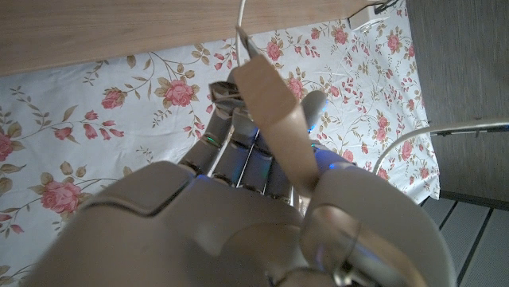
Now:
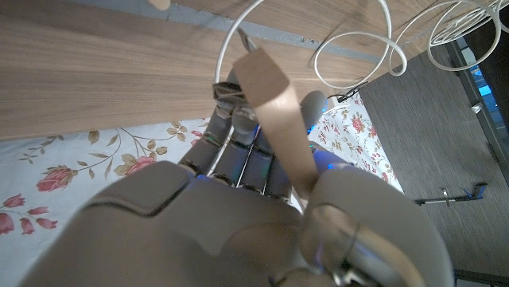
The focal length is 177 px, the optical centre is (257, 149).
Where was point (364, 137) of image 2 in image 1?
[398, 59]
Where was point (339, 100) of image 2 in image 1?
[376, 10]
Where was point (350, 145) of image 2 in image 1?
[379, 68]
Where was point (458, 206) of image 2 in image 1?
[488, 137]
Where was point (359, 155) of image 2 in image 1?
[387, 80]
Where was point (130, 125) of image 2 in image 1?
[159, 49]
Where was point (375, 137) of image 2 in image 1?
[412, 59]
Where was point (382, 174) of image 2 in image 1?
[409, 102]
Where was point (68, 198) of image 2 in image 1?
[126, 114]
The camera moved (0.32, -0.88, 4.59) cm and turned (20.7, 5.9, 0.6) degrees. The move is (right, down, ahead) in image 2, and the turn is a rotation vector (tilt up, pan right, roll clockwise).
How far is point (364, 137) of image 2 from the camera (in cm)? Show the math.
In image 1: (398, 59)
Lens distortion: small, but non-square pixels can throw off triangulation
Depth ≈ 89.2 cm
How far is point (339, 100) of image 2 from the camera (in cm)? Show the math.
In image 1: (376, 10)
Lens distortion: small, but non-square pixels can throw off triangulation
Depth ≈ 72.7 cm
